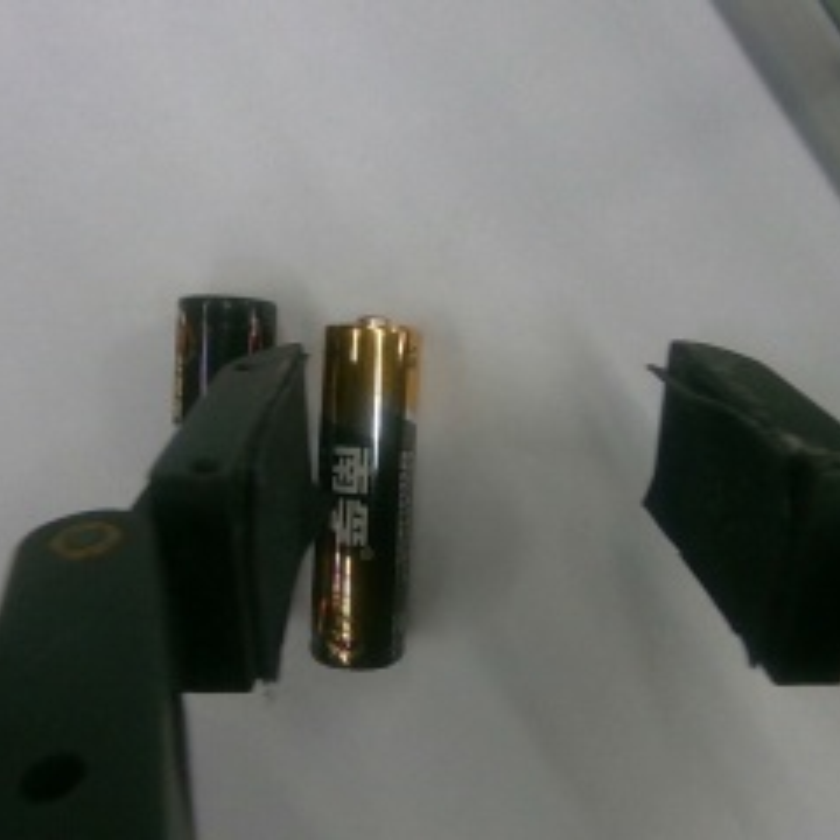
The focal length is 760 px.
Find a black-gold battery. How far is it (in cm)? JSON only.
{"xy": [372, 358], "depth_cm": 10.6}
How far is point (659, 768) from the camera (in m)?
0.121
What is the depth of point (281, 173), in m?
0.115
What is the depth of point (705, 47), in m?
0.116
